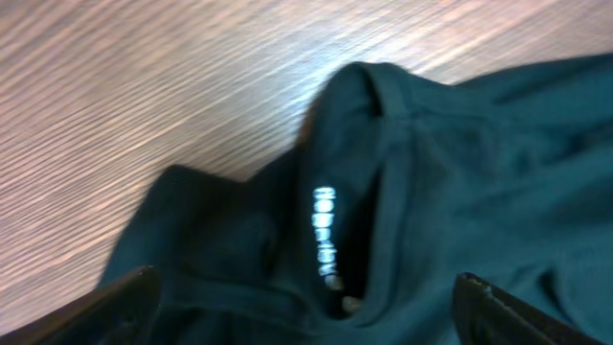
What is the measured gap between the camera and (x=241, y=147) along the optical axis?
0.203 metres

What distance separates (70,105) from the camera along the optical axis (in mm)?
199

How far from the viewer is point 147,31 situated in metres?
0.197

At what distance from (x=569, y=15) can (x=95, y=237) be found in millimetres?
345

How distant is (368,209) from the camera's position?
0.618 feet

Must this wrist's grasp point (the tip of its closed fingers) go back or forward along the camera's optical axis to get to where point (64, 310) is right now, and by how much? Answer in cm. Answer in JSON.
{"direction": "back", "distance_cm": 3.1}

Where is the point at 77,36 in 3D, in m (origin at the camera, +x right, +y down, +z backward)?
(-0.147, -0.087, -0.197)

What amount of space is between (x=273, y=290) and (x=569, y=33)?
0.833 ft

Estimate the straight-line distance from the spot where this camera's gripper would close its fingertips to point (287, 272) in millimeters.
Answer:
94

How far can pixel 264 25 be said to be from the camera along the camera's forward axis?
7.84 inches

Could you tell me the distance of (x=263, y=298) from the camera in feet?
0.609

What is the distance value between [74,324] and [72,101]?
0.189 meters

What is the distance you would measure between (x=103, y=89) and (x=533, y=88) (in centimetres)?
27.9

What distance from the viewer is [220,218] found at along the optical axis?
19.4 cm

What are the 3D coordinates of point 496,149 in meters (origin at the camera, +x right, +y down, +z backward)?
(0.121, -0.015, -0.198)

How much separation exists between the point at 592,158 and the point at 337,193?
16.9 cm

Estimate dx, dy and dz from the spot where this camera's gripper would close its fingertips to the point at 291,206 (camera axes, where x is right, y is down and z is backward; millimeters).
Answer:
(-9, -13, -100)

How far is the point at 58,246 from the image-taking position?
0.203 m

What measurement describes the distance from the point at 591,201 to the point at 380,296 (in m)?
0.155

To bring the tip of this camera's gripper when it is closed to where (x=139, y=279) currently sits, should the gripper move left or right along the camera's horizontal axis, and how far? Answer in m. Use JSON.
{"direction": "left", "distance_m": 0.045}

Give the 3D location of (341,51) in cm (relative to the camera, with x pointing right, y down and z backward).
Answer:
(2.2, -7.9, -20.1)

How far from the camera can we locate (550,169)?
0.654 ft
